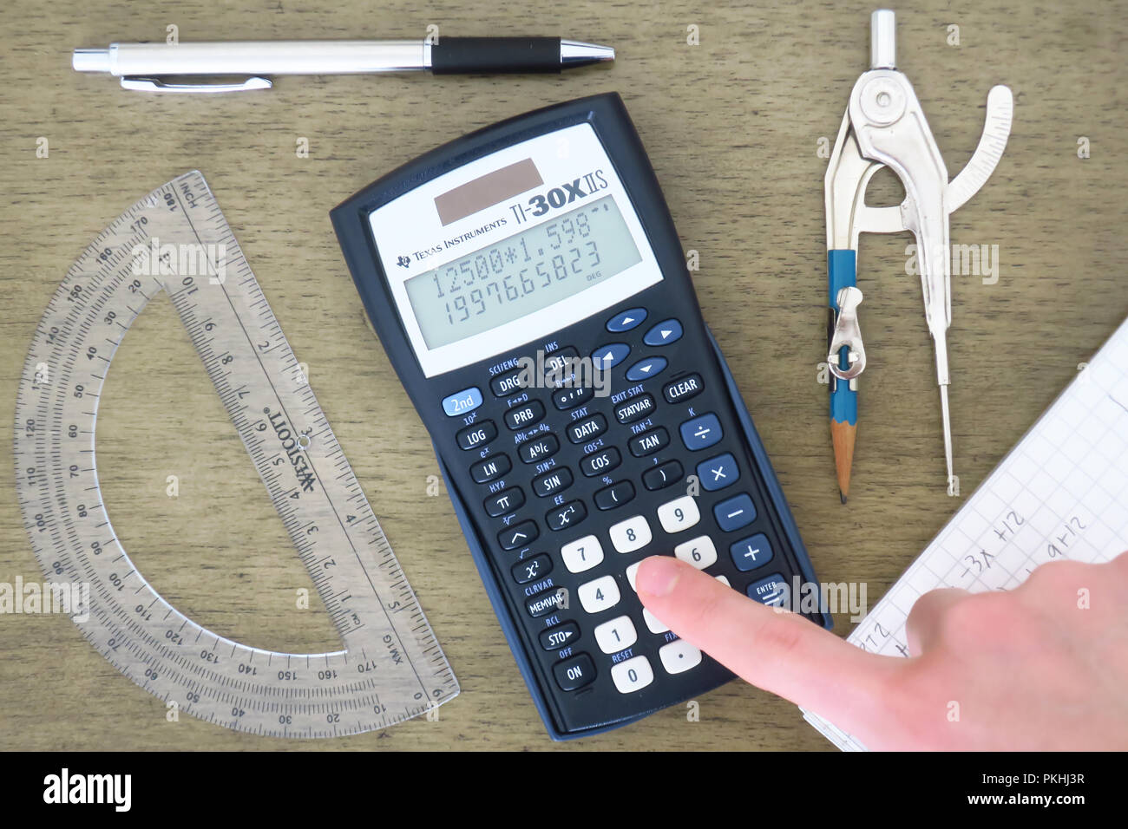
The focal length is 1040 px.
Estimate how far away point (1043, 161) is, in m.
0.274
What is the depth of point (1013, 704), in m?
0.218
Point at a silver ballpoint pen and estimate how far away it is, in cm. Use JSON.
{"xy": [330, 60], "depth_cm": 27.2}
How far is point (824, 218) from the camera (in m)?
0.276
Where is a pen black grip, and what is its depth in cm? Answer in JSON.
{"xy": [495, 55], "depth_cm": 26.9}
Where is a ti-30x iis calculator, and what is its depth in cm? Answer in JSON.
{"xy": [571, 401], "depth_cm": 25.9}
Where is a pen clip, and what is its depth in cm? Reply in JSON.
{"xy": [193, 87], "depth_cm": 27.6}
